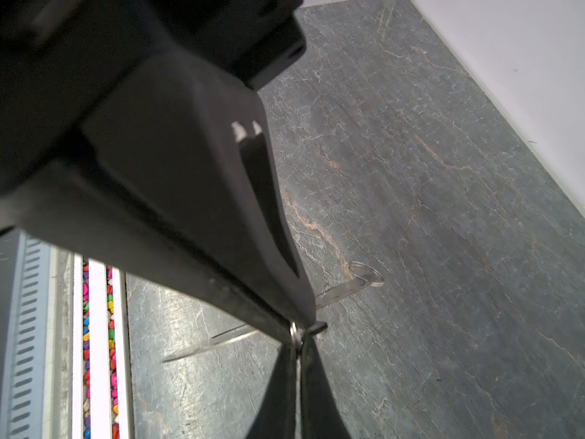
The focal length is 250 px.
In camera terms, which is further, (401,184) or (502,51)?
(502,51)

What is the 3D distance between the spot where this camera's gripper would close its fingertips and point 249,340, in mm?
250

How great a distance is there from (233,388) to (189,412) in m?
0.053

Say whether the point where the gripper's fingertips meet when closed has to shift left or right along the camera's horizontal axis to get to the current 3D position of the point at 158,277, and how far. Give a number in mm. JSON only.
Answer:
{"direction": "left", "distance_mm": 33}

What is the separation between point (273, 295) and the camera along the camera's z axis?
7.2 centimetres

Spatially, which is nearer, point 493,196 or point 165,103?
point 165,103

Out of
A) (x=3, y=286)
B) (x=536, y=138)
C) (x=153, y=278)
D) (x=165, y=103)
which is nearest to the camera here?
(x=165, y=103)

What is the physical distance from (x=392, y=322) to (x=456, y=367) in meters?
0.089

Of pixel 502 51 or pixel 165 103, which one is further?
pixel 502 51

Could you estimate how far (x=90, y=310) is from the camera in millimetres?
330

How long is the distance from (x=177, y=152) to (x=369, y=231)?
1.189 feet

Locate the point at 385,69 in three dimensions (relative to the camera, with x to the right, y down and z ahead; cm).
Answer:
(19.6, -29.8, 50.8)

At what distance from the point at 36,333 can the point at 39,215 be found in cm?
40.5

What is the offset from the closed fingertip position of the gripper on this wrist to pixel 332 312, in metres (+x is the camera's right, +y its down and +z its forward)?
(0.054, 0.069, 0.239)

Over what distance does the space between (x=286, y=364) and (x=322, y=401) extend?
0.016 meters

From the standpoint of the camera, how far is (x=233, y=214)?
0.177 feet

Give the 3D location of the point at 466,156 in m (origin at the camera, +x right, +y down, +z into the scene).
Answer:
(0.312, -0.106, 0.433)

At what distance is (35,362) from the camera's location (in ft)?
1.005

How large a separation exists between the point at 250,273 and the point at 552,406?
0.454 metres

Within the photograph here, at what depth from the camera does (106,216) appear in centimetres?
4.9

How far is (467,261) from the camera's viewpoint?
0.365 meters

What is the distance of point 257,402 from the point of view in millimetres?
66

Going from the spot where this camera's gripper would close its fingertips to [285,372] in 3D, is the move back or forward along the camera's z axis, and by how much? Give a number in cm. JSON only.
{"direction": "back", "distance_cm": 2.1}

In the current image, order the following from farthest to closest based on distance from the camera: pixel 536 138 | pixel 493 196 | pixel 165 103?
pixel 536 138, pixel 493 196, pixel 165 103

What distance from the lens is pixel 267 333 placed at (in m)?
0.081

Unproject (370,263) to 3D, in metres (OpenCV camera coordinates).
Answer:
(0.113, 0.060, 0.359)

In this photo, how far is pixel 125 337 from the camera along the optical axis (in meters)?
0.321
